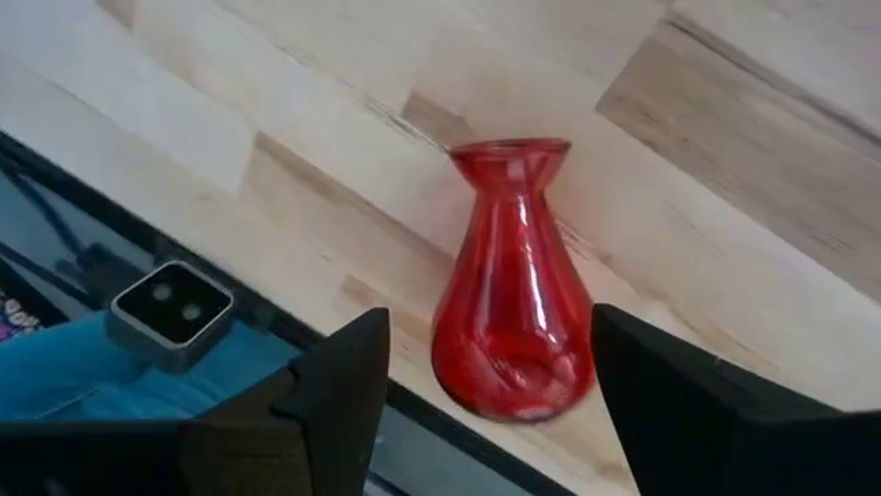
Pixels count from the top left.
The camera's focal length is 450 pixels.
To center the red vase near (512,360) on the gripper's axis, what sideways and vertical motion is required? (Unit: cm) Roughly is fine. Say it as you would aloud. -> one centimetre right, three centimetres down
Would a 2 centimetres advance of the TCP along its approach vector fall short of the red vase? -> yes
